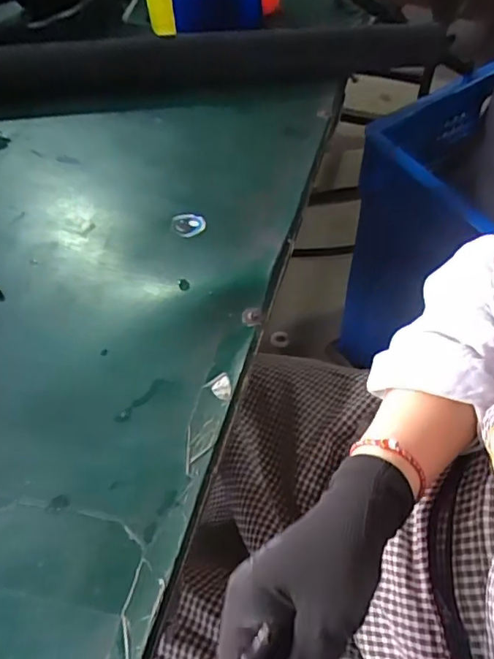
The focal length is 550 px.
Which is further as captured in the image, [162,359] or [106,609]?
[162,359]

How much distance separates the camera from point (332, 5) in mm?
816

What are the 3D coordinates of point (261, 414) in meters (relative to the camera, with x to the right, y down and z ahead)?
(0.018, 0.095, 0.599)

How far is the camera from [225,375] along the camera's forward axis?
44.2cm

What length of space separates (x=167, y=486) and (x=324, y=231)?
4.701 ft

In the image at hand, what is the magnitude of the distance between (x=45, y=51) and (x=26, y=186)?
0.156 m

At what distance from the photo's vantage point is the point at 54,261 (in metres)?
0.527

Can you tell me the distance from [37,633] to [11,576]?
0.042m

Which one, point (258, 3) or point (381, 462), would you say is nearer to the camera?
point (381, 462)

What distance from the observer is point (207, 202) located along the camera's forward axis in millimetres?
579

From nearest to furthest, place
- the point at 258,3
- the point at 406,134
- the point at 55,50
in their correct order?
the point at 55,50
the point at 258,3
the point at 406,134

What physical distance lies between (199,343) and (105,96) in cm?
34.4

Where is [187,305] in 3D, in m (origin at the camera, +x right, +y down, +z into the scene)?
(-0.049, -0.017, 0.492)

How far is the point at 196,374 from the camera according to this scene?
1.480ft

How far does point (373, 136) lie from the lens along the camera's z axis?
2.668 feet

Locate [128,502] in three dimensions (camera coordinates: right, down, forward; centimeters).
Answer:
(-8.2, 12.2, 38.3)

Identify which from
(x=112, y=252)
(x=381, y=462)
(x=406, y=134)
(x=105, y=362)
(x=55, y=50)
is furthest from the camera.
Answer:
(x=406, y=134)

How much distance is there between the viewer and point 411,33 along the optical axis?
672mm

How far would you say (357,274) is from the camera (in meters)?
1.069

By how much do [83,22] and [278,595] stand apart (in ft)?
2.407

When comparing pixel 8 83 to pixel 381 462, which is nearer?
pixel 381 462

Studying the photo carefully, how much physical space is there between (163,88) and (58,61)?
10.6 centimetres

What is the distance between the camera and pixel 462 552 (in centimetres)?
31.1
